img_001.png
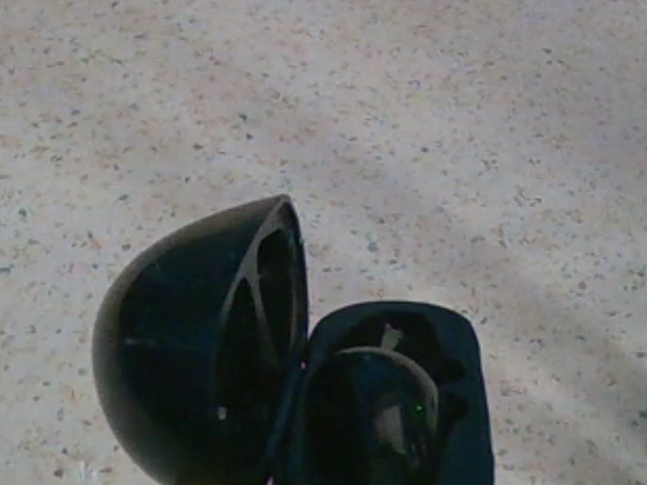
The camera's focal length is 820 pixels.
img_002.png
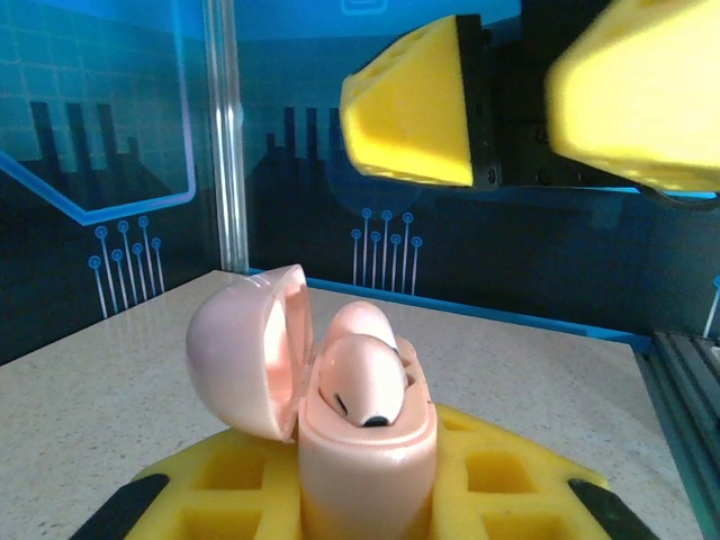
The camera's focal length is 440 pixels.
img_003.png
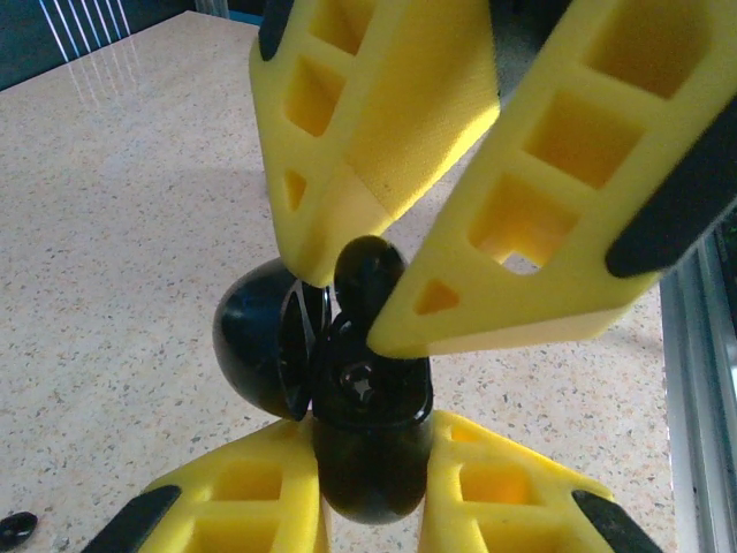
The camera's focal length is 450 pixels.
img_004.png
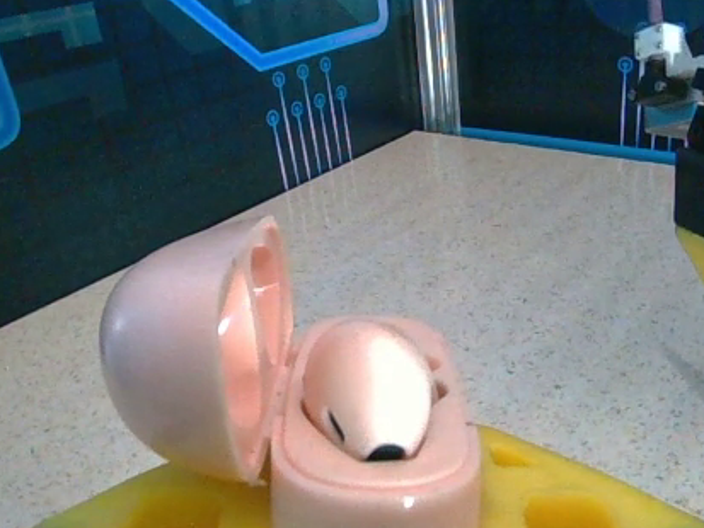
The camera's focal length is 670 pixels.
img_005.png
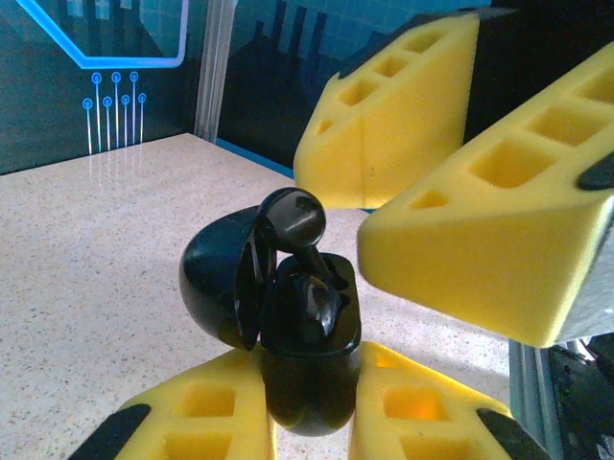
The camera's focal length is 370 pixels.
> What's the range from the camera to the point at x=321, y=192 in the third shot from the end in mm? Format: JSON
{"estimate_mm": 68}
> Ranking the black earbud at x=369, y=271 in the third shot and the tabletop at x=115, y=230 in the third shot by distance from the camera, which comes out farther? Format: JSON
{"estimate": "tabletop"}
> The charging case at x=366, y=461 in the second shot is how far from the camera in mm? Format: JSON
{"estimate_mm": 54}
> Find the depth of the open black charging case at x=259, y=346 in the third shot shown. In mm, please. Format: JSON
{"estimate_mm": 67}
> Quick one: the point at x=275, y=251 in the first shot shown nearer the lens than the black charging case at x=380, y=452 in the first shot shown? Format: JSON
{"estimate": false}
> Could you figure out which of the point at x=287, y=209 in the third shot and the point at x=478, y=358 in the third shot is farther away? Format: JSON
{"estimate": "point at x=478, y=358 in the third shot"}
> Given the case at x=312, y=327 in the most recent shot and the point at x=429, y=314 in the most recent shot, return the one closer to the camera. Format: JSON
{"estimate": "case at x=312, y=327 in the most recent shot"}
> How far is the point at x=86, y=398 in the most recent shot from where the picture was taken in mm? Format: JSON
{"estimate_mm": 293}
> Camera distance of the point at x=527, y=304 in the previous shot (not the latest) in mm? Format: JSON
{"estimate_mm": 492}
